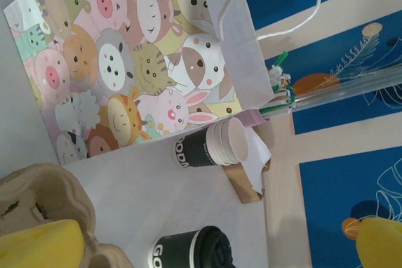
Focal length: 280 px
Q1. How much approach distance remains between the fingertips and the takeout coffee at x=193, y=259?
A1. 20.3 centimetres

Q2. Tell me the horizontal and vertical moves to align the end effector with the takeout coffee at x=193, y=259.
A2. left 3.3 centimetres, down 26.5 centimetres

